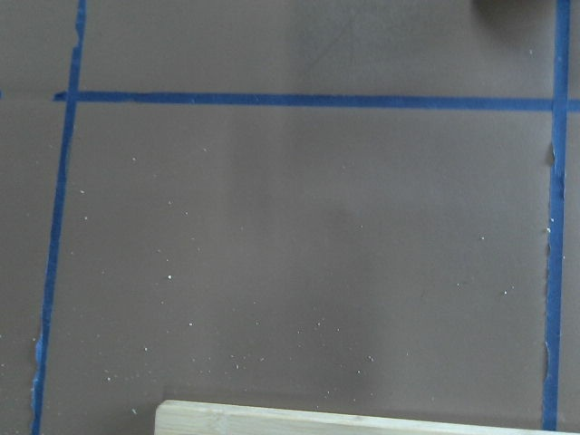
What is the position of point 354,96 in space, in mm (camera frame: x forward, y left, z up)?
(337, -51, 96)

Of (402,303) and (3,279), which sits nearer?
(402,303)

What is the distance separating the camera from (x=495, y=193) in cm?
31.7

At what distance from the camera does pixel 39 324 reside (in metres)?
0.361

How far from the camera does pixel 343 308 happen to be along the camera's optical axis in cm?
32.7

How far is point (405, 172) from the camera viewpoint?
32.8 cm

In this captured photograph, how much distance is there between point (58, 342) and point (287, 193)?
0.768 feet

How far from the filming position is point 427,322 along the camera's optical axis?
0.318 metres

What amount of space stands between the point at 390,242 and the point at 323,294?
0.215ft

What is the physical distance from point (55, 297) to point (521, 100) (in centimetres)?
41.3

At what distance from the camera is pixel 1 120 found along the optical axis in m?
0.380

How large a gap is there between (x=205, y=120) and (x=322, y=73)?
0.104 metres

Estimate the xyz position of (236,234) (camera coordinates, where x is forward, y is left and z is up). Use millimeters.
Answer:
(343, 44, -15)

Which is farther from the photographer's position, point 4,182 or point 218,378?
point 4,182

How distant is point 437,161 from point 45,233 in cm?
33.5

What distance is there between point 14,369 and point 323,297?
276 millimetres

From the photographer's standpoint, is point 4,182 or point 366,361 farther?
point 4,182

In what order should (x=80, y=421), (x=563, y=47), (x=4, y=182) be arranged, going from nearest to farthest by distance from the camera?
(x=563, y=47) → (x=80, y=421) → (x=4, y=182)

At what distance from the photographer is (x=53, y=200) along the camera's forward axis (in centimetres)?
36.8

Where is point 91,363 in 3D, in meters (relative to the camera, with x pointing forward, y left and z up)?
(0.352, 0.168, -0.124)

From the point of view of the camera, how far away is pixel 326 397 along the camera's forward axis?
1.065 ft

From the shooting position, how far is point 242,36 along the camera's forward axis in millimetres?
354

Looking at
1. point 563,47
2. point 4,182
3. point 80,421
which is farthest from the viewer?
point 4,182
